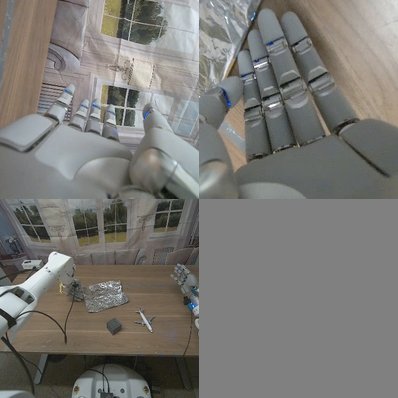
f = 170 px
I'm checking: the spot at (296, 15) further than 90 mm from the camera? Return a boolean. true
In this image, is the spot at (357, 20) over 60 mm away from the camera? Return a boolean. true
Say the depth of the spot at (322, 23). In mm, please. 134
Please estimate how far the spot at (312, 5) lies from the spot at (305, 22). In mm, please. 11
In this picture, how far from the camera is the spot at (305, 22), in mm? 134
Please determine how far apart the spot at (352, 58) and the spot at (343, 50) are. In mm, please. 10
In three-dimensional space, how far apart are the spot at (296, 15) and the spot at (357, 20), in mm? 42
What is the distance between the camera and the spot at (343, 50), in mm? 142
